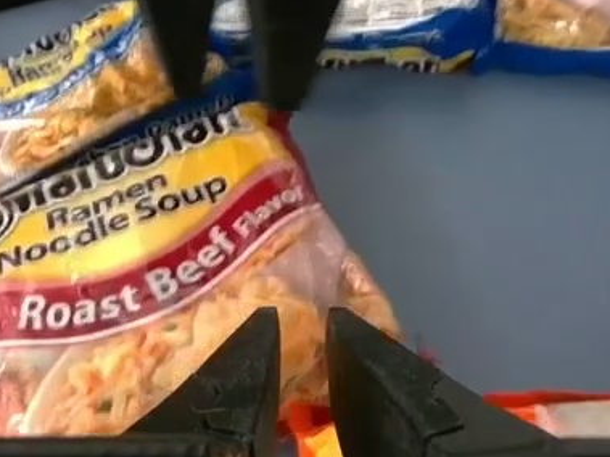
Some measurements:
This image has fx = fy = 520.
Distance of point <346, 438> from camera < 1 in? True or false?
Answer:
false
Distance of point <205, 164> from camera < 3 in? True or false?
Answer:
false
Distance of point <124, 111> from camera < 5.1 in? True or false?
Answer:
false
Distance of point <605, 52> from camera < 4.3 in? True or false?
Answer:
false
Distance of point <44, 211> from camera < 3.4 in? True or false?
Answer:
false
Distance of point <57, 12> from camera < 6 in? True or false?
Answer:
false
